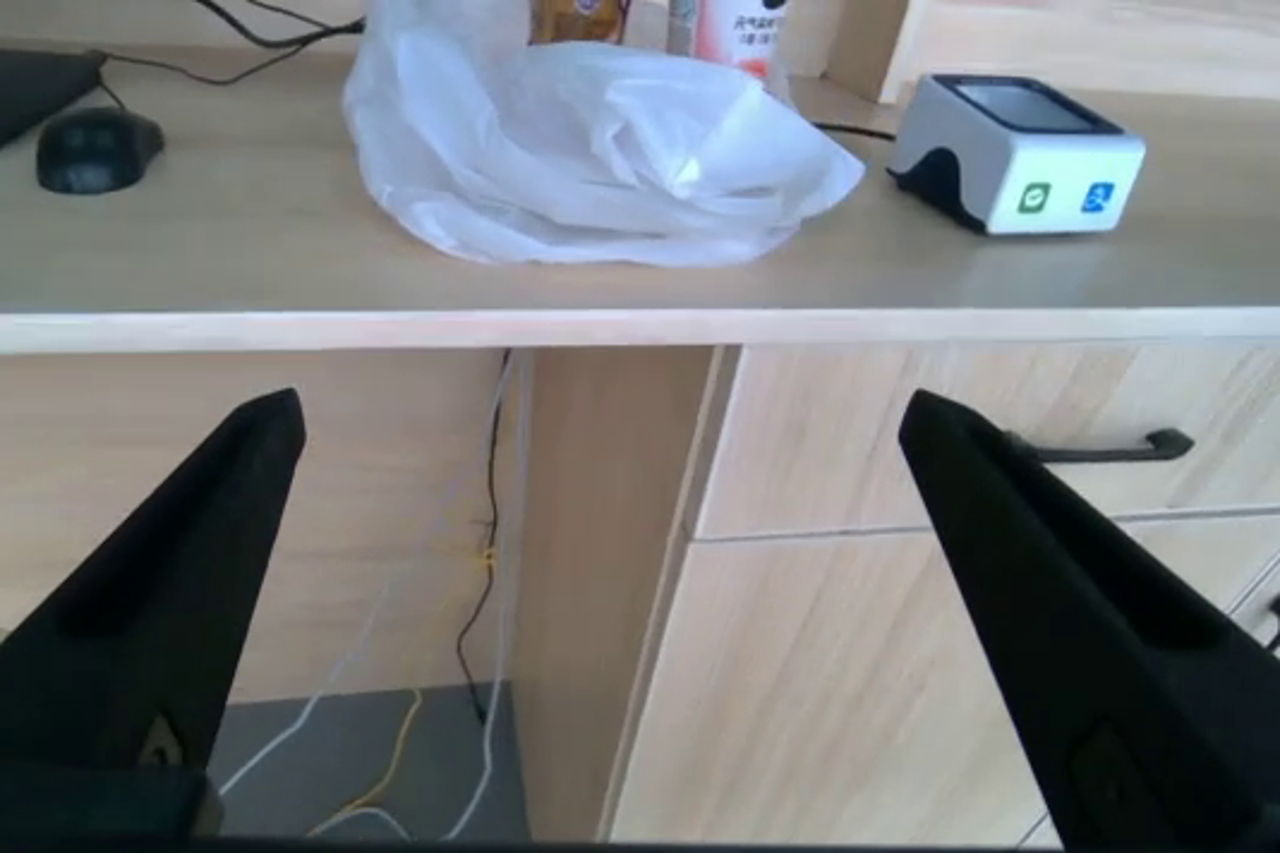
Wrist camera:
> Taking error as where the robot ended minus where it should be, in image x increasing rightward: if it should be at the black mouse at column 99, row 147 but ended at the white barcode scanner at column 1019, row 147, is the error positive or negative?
Positive
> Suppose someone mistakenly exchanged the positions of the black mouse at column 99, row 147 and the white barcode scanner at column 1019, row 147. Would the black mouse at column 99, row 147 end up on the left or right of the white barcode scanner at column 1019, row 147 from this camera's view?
Right
